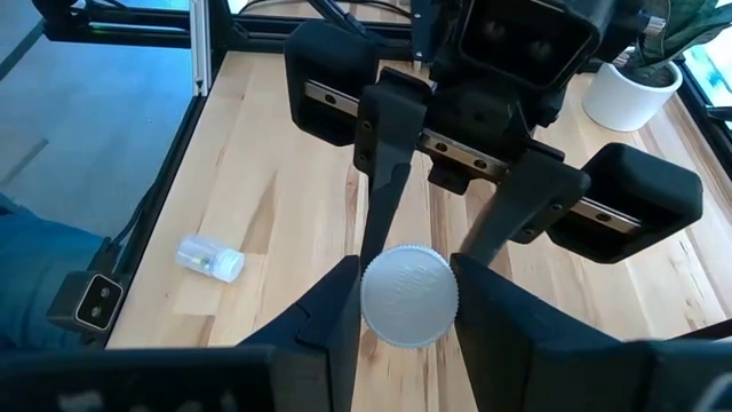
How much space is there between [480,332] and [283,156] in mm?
434

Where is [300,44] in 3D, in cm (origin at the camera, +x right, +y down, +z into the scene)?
(-3.5, -7.7, 17.4)

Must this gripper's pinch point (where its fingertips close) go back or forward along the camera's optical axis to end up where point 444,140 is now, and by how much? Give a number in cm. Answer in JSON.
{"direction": "forward", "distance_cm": 7.1}

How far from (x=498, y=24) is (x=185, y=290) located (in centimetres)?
36.9

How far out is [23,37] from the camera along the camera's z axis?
1823mm

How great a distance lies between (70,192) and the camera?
4.469ft

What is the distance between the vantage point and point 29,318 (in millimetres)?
511

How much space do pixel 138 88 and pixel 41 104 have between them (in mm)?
392

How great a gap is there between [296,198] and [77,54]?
204.8 cm

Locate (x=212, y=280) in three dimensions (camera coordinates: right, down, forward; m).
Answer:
(-0.168, 0.077, 0.384)

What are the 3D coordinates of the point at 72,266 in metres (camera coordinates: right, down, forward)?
(-0.457, 0.089, 0.556)

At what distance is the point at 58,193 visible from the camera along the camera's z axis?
135.6cm

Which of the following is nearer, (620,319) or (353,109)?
(353,109)

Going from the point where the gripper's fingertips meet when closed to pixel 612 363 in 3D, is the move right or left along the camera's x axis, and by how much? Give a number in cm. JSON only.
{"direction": "right", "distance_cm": 1.7}

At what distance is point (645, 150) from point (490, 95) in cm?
48.3

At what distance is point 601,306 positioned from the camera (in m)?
0.39

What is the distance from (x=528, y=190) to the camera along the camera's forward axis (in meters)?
0.16

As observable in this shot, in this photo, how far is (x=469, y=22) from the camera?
151mm

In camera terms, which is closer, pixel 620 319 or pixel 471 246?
pixel 471 246

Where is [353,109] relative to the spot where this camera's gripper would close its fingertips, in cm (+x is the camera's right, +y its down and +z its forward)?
(-2.0, -6.7, 7.6)

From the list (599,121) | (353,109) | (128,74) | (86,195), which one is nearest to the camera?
(353,109)

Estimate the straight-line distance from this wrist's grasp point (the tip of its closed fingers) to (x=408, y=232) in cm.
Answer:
31.9

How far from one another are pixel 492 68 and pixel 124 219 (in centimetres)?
42.1

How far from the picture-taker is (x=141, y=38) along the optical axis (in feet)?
1.90

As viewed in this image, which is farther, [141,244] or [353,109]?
[141,244]

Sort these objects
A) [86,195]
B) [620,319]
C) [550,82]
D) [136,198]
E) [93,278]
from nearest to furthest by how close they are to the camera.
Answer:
[550,82] → [93,278] → [620,319] → [136,198] → [86,195]

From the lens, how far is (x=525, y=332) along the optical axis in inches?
2.45
